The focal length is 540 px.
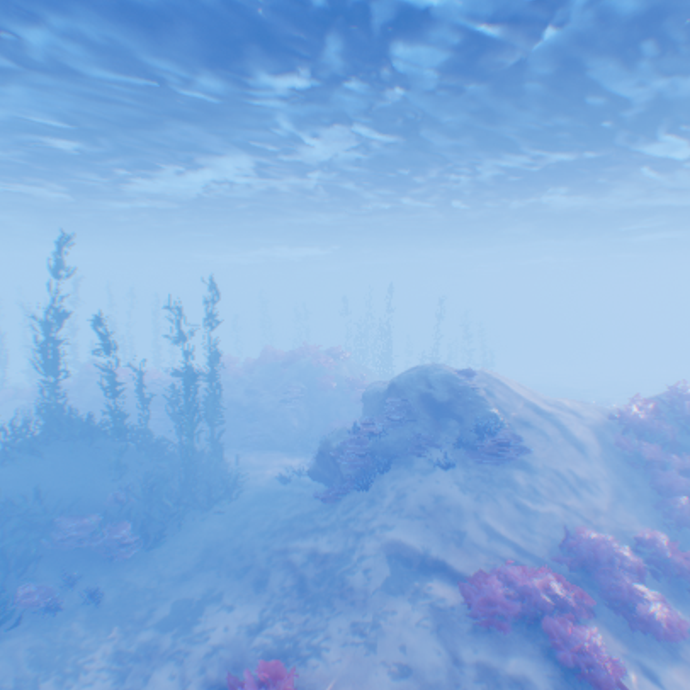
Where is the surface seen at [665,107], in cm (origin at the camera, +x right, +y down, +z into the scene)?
(1000, -732, 1690)

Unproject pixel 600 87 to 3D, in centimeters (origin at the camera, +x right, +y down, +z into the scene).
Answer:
(728, -723, 1549)

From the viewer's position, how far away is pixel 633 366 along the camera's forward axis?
208ft

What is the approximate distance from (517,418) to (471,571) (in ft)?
19.0

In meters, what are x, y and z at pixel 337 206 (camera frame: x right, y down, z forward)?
(-0.36, -8.24, 33.38)

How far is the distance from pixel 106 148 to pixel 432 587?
66.2ft

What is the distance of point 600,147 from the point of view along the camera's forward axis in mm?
20942

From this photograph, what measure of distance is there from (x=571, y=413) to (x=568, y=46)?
992cm

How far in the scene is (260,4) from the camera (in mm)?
11744

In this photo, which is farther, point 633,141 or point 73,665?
point 633,141

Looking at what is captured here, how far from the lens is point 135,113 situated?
1817 cm

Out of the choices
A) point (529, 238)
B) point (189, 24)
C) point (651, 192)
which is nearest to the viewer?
point (189, 24)

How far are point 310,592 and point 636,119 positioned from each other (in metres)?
17.7

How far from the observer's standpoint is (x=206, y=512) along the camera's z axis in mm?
17399

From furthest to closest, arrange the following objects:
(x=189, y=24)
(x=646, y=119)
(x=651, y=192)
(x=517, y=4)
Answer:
1. (x=651, y=192)
2. (x=646, y=119)
3. (x=189, y=24)
4. (x=517, y=4)

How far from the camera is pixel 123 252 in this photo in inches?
2374

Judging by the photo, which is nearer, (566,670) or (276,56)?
(566,670)

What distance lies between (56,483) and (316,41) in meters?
14.3

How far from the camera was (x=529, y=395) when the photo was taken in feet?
56.3

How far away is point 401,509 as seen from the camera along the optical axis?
13085mm

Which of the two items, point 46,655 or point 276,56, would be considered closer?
point 46,655

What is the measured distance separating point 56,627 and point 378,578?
772cm

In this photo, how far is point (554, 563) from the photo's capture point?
462 inches
